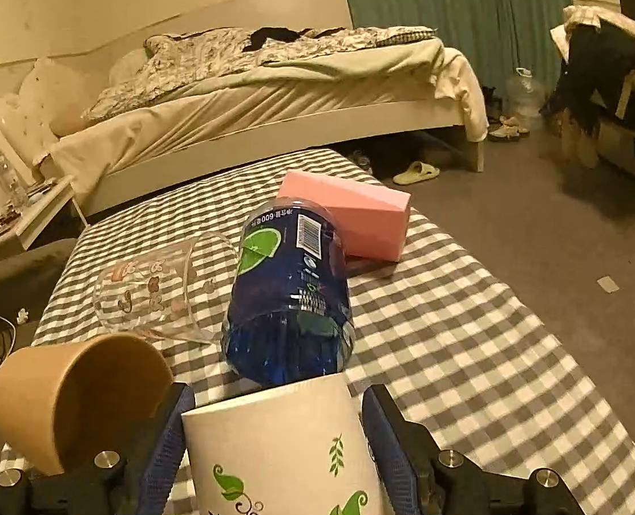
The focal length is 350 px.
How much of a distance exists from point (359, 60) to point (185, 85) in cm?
68.5

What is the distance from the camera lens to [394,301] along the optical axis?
23.2cm

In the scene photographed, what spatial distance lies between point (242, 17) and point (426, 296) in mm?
2814

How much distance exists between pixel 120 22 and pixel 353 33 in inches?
70.82

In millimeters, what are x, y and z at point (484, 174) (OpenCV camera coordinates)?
(824, -428, 1567)

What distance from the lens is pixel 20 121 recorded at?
107.2 centimetres

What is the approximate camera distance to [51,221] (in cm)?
102.8

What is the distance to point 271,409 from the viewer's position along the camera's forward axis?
0.081 m

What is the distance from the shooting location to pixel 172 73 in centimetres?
132.3

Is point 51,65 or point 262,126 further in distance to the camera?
point 51,65

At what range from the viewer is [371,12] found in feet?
7.951

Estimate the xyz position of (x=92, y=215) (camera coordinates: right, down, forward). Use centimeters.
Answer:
(-94.3, -21.0, 127.1)

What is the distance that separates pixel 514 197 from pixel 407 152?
585 mm

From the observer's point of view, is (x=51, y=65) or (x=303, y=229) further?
(x=51, y=65)

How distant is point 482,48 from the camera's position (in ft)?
8.816

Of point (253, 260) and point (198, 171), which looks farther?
point (198, 171)

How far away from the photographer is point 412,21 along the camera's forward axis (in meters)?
2.515

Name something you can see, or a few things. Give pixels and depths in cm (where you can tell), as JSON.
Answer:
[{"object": "blue bottle", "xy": [290, 300], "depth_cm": 15.7}, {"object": "bed", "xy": [290, 82], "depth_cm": 123.2}, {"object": "brown paper cup", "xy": [73, 414], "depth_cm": 16.8}, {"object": "pink box", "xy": [353, 213], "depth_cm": 24.6}, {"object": "checked table", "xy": [489, 368], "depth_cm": 17.6}, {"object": "clear glass cup", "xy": [154, 294]}]
